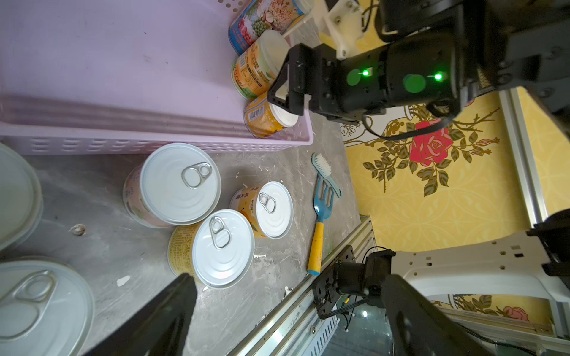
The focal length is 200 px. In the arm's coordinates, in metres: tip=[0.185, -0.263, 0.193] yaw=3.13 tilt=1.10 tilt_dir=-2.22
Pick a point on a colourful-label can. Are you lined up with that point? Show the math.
Colourful-label can: at (265, 18)
Spot straight below the gripper: (150, 263)
Offset right in the image ≈ 0.066 m
Offset up in the image ≈ 0.330 m
Image right, in the arm's axes = (cos(yaw), sin(yaw)) = (cos(3.13), sin(3.13)) = (-1.000, 0.012)
Image up, in the arm's axes = (-sin(yaw), cos(yaw)) = (-0.012, -1.000)
Move = offset right × image right + offset up × image up = 0.066 × (-1.000, 0.012) + 0.330 × (-0.012, -1.000) = (-0.070, -0.329) m
Target = tip + move = (0.185, -0.263) + (-0.070, -0.329) = (0.115, -0.592) m
Length of the move = √((-0.070)² + (-0.329)²) = 0.336 m
Lined up (within 0.02 m)? 0.336 ≥ 0.02, so no
